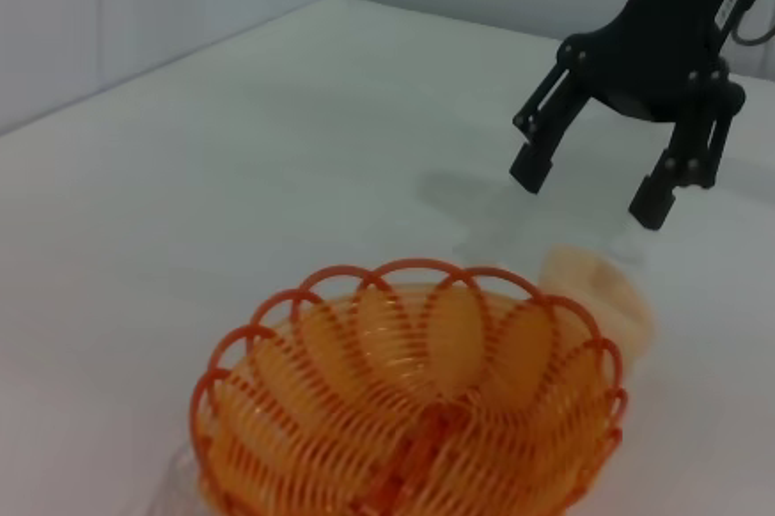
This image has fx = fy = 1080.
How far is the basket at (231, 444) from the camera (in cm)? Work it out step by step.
Real span ≈ 13.1 cm
Edge pixels: (190, 421), (619, 421)
Apparent span = 619 - 190 = 429 px
Distance from the camera = focal length · real span / apparent span = 1080 · 13.1 / 429 = 33.0 cm
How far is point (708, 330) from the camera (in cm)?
48.4
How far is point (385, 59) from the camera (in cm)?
81.3
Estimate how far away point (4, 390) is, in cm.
38.9
